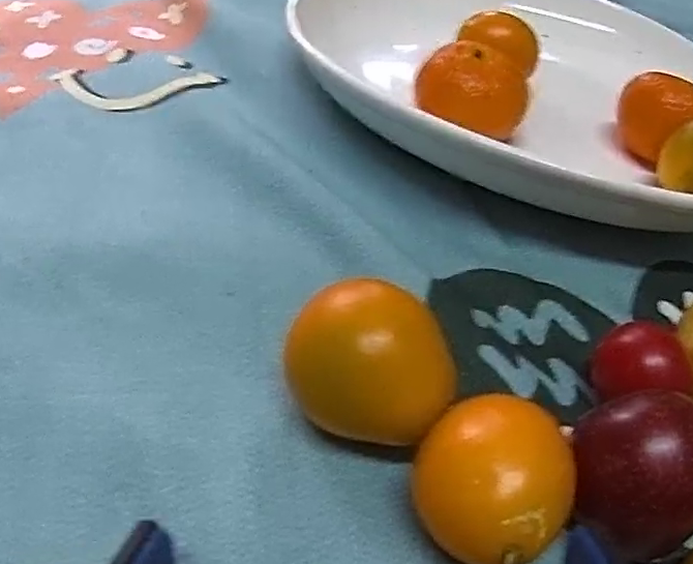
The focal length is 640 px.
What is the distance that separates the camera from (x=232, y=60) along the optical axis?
0.963 ft

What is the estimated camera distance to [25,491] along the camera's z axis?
0.13 meters

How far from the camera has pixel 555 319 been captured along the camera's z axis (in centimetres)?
19.1

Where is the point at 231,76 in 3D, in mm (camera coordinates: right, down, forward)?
(-54, -97, 285)

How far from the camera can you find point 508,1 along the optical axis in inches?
14.54

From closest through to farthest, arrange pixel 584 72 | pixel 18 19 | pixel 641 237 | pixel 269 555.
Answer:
pixel 269 555 → pixel 641 237 → pixel 18 19 → pixel 584 72

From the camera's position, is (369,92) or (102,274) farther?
(369,92)

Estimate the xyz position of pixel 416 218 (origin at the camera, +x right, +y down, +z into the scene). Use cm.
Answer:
(2.4, -2.2, 21.5)

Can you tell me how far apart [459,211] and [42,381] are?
14.7cm

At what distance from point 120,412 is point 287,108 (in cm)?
15.8

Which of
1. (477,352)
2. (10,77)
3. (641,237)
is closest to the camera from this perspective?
(477,352)

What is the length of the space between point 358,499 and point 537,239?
4.66 inches

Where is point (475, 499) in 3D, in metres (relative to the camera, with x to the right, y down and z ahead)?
(0.025, 0.041, 0.115)

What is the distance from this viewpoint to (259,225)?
20.2 centimetres

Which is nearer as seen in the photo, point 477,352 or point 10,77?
point 477,352

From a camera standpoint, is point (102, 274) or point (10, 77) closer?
point (102, 274)

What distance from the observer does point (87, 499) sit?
13.1 cm

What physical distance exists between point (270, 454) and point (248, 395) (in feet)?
0.06

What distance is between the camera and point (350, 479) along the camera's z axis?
0.14 m

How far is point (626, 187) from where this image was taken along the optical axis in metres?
0.18

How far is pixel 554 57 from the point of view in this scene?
34.2 cm

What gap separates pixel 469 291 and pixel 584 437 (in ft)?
0.23
